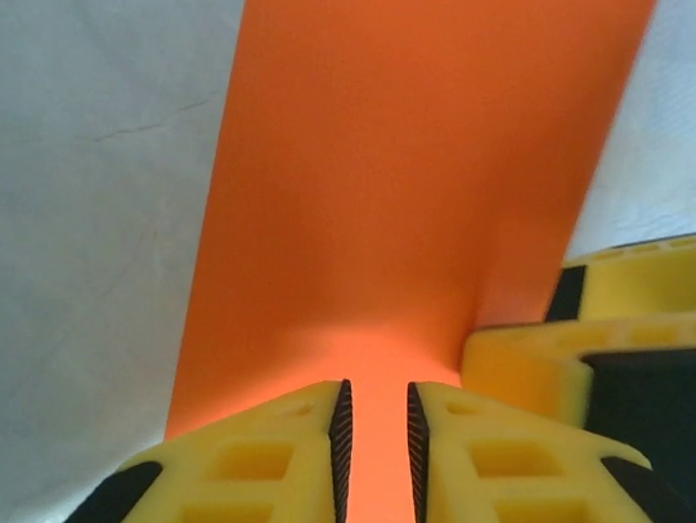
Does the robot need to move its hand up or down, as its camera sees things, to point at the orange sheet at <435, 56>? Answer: Head up to aim at the orange sheet at <435, 56>.
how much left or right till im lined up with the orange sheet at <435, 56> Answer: 1.2 cm right, approximately.
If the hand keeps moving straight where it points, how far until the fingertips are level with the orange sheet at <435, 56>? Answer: 3.7 cm ahead.
